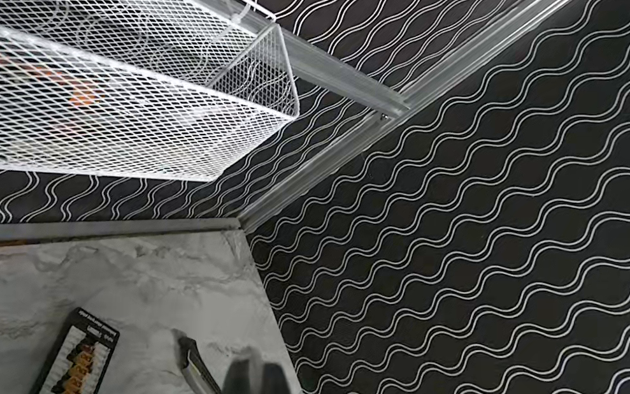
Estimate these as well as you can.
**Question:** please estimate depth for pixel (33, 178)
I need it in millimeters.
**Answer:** Looks like 489 millimeters.

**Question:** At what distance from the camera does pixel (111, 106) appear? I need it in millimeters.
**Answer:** I'd say 228 millimeters.

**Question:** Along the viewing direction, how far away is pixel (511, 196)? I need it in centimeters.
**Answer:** Approximately 70.8 centimeters.

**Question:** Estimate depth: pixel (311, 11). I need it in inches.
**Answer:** Somewhere near 18.5 inches.

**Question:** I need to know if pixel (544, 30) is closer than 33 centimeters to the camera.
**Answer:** no

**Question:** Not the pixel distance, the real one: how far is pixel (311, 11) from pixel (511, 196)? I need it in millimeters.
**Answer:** They're about 430 millimeters apart.

